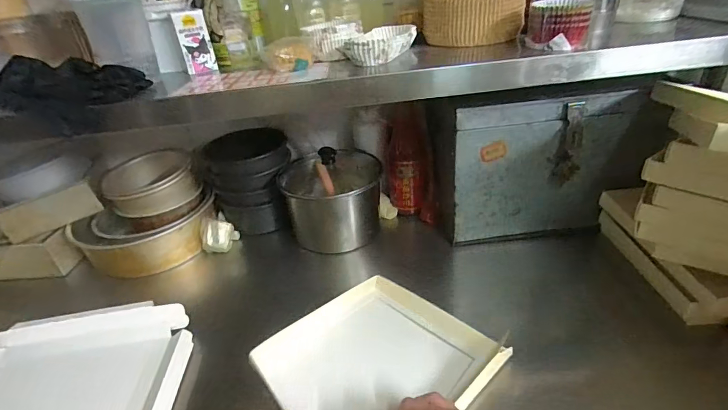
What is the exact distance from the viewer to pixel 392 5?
679 millimetres

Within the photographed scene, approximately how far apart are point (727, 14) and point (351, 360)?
71.2 centimetres

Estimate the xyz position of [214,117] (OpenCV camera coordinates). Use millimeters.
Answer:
(-311, -182, 824)

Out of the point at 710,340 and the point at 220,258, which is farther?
the point at 220,258

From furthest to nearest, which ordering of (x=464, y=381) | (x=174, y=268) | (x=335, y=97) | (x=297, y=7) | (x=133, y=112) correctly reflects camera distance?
1. (x=335, y=97)
2. (x=174, y=268)
3. (x=297, y=7)
4. (x=133, y=112)
5. (x=464, y=381)

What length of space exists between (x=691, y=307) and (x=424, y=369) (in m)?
0.34

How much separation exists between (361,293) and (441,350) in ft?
0.48

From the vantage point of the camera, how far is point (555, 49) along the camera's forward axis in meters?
0.51

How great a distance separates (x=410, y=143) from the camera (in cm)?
73.1

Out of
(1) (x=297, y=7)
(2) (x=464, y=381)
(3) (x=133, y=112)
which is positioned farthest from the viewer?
(1) (x=297, y=7)

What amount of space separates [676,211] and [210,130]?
809mm

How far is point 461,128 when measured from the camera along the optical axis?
585 millimetres

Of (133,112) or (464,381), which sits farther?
(133,112)

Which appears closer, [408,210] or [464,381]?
[464,381]

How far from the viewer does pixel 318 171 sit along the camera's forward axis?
31.28 inches

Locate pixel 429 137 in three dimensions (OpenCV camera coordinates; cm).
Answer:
(12.5, -12.8, 75.2)

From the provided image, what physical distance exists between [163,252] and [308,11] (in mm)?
483

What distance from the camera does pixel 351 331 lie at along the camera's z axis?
550 millimetres

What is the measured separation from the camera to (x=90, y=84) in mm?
555

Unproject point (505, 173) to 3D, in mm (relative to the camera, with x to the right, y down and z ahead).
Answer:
(227, -50, 633)

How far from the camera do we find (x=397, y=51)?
0.55 m

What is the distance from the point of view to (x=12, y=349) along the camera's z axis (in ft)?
1.84

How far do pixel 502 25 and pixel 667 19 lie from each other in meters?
0.28
